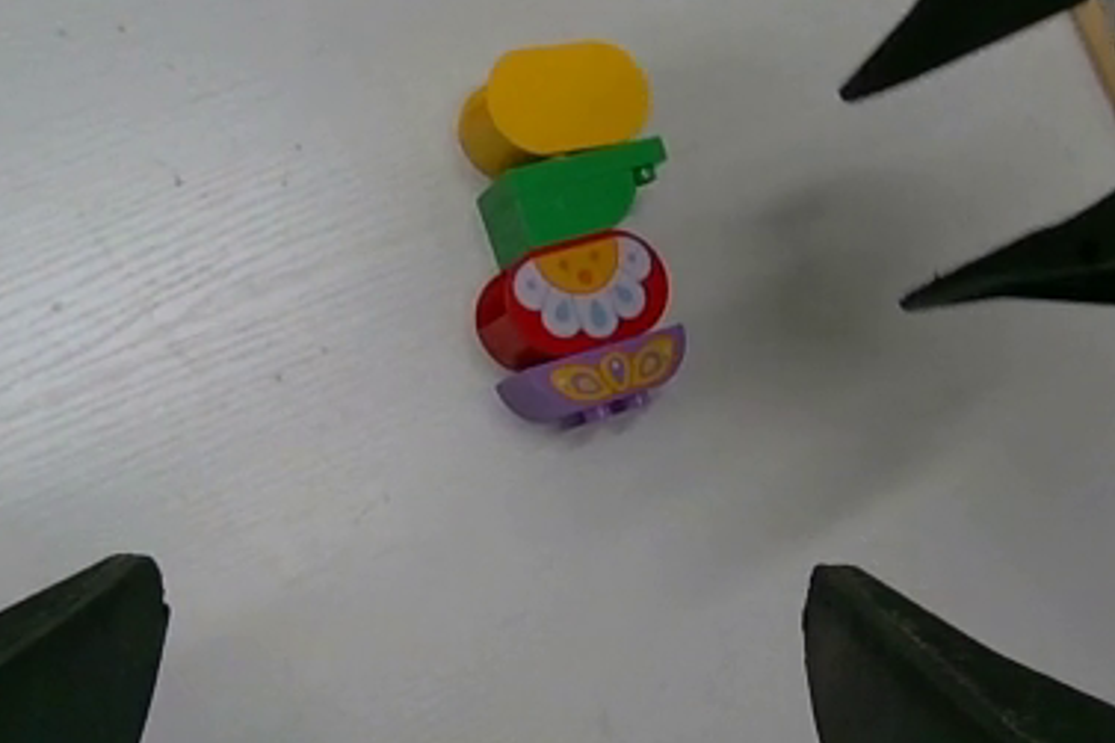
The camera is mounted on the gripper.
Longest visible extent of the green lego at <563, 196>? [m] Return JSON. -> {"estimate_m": 0.070}
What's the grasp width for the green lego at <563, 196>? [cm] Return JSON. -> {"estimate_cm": 2.8}
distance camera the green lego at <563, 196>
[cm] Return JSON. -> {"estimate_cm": 40.4}
